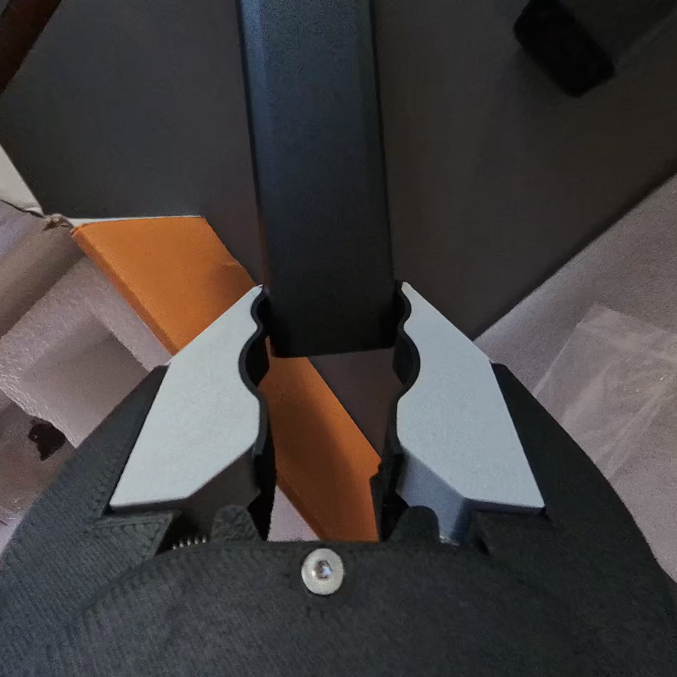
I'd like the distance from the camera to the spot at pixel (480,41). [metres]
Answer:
0.145 m
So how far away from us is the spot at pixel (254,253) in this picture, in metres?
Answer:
0.196 m
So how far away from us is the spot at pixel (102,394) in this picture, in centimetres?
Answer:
17.9 cm
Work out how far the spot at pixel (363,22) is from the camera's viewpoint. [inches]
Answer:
4.2 in
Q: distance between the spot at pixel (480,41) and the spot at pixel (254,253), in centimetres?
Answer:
14.0 cm
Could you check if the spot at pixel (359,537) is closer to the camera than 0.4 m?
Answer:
Yes
